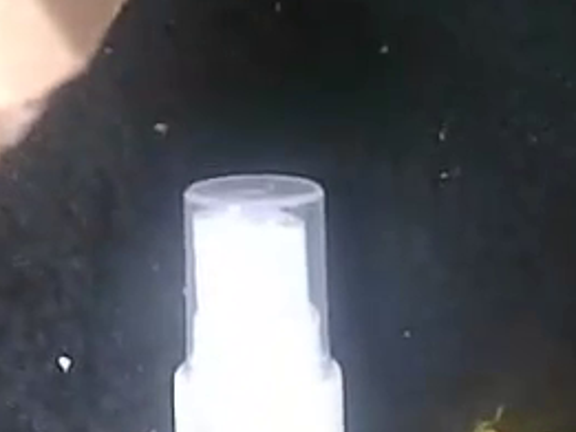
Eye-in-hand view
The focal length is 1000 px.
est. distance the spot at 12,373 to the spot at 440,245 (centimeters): 6
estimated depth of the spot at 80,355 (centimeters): 14
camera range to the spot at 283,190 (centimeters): 11
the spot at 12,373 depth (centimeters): 14
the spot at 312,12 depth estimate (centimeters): 13
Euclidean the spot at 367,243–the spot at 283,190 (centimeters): 3
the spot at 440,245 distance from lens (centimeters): 14
